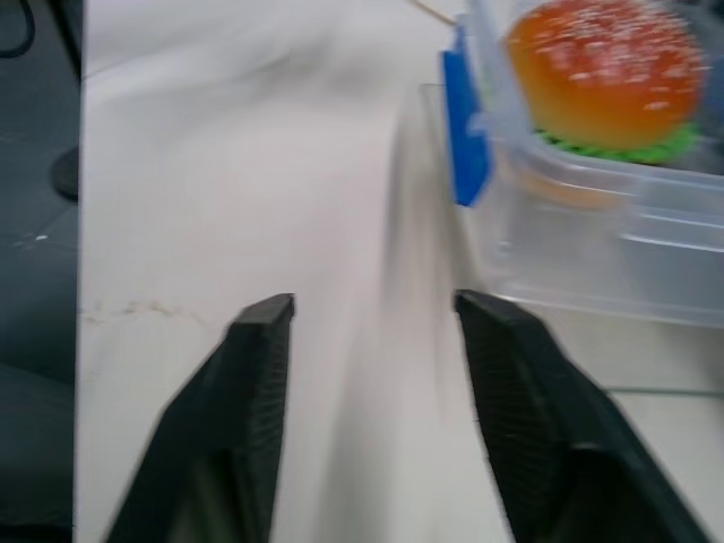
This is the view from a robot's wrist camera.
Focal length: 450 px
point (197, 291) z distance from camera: 21.6 centimetres.
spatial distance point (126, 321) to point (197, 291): 3.4 centimetres.
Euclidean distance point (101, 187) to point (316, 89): 17.3 centimetres.
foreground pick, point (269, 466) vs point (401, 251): Point (269, 466).
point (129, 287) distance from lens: 21.6 centimetres.
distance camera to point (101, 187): 26.6 centimetres.
